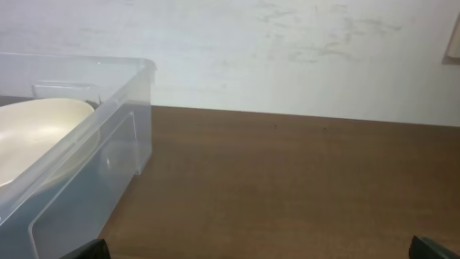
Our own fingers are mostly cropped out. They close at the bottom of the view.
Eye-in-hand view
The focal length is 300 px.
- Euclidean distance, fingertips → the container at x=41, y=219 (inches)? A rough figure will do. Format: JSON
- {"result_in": 7}
